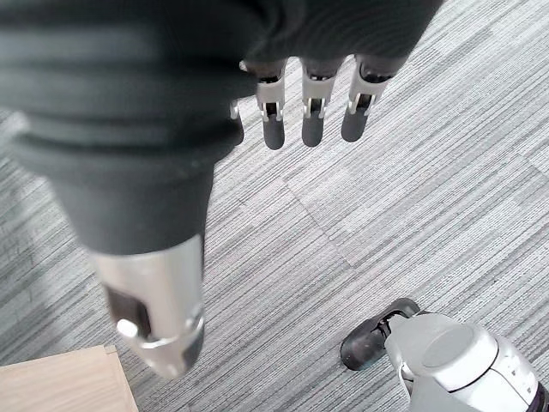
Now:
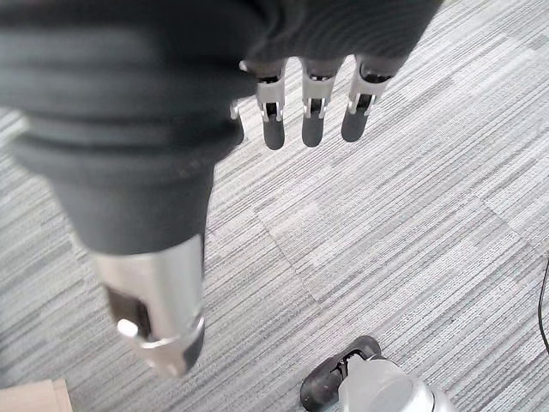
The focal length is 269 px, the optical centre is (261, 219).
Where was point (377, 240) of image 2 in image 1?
[413, 204]
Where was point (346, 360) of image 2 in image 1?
[387, 320]
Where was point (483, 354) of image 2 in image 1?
[527, 314]
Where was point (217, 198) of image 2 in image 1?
[245, 169]
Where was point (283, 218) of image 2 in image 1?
[314, 186]
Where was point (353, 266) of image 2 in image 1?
[389, 231]
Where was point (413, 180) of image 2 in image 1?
[450, 140]
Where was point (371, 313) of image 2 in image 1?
[409, 276]
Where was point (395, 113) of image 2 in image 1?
[429, 70]
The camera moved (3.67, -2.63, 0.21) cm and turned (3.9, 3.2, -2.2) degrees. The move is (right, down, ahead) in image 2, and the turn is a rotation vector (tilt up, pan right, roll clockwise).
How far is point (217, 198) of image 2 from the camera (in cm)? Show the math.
Match in image 1: (245, 169)
Lens distortion: small
With the camera's turn undone = (245, 169) rotated by (-3.9, -3.2, 2.2) degrees = (232, 187)
Parallax in x = 232 - 217 = 15 px
Pixels from centre = 232 - 261 = -29 px
Depth = (focal length · move right - pixels from centre · move ahead) / parallax = (269 · 3.67 - (-29) · 0.21) / 15 = (987.23 - (-6.09)) / 15 = 993.32 / 15 = 66.2 cm
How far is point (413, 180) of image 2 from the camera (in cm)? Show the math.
Match in image 1: (450, 140)
Lens distortion: small
With the camera's turn undone = (450, 140) rotated by (-3.9, -3.2, 2.2) degrees = (428, 169)
Parallax in x = 428 - 413 = 15 px
Pixels from centre = 428 - 261 = 167 px
Depth = (focal length · move right - pixels from centre · move ahead) / parallax = (269 · 3.67 - 167 · 0.21) / 15 = (987.23 - 35.07) / 15 = 952.16 / 15 = 63.5 cm
